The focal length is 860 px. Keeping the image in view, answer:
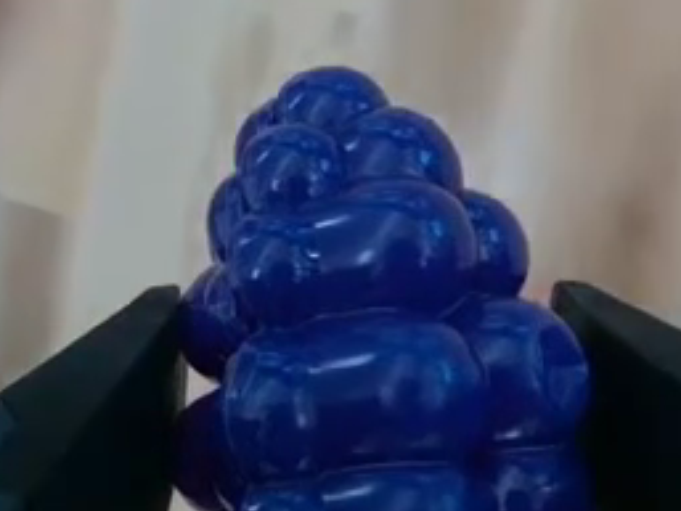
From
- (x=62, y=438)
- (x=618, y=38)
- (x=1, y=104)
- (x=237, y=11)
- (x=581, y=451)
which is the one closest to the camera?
(x=62, y=438)

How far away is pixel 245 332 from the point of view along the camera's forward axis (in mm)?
86

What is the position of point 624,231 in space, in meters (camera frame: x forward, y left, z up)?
(0.213, -0.068, 0.006)

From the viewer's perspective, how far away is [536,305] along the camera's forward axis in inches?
3.40

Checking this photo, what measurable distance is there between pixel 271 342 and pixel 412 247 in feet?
0.05

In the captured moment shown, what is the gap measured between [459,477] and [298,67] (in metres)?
0.18

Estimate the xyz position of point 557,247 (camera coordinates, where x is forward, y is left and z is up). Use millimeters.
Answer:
(219, -54, 2)

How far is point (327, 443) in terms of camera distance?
0.08 meters

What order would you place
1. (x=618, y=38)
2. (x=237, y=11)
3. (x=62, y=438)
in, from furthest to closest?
(x=237, y=11) → (x=618, y=38) → (x=62, y=438)

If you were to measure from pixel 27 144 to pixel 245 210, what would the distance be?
21.6 centimetres

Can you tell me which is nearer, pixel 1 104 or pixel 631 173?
pixel 631 173

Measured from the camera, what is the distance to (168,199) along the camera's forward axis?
262 mm

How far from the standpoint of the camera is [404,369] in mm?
76

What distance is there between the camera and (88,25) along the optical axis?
0.27 meters

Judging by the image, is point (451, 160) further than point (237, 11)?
No

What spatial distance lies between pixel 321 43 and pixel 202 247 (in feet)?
0.23

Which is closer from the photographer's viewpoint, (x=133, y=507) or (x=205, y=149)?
(x=133, y=507)

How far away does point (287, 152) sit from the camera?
8.9cm

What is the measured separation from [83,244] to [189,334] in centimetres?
19.3

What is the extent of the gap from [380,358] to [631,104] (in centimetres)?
15.6

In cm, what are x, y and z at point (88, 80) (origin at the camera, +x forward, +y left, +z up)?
(27.1, 8.2, 5.7)

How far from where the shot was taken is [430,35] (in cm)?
22.8

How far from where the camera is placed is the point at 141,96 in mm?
264
